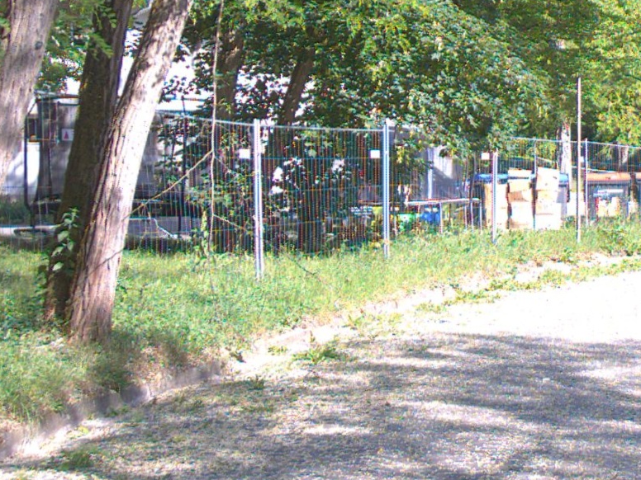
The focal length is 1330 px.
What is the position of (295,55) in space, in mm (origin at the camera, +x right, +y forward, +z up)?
(-360, 19100, 2503)

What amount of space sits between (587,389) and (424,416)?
1.52 m

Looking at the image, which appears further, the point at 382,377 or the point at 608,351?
the point at 608,351

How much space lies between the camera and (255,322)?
39.8 ft

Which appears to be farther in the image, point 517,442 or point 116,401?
point 116,401

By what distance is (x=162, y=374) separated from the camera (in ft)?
33.3

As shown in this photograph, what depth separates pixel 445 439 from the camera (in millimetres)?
7670

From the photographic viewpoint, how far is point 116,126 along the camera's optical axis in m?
9.71

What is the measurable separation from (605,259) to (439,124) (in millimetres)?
5579

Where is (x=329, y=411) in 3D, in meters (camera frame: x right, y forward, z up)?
(0.07, 8.92, -1.07)

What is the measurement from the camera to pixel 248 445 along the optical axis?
781cm

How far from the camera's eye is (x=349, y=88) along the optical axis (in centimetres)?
1917

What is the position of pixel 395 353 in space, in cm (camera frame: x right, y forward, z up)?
(64, 1151, -93)

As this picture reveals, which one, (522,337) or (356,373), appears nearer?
(356,373)

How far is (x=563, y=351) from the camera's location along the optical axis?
36.9 ft

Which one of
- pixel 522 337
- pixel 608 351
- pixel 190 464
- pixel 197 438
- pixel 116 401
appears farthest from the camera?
pixel 522 337

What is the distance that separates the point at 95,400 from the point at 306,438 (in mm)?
1801

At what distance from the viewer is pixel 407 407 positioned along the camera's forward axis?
8.89 m

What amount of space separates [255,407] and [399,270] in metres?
7.60

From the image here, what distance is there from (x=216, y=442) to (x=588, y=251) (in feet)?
50.0

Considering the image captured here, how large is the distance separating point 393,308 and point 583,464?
8.57 metres

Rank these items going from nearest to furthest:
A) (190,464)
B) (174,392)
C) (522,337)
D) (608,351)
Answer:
(190,464), (174,392), (608,351), (522,337)

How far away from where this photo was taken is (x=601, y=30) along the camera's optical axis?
32.0 meters
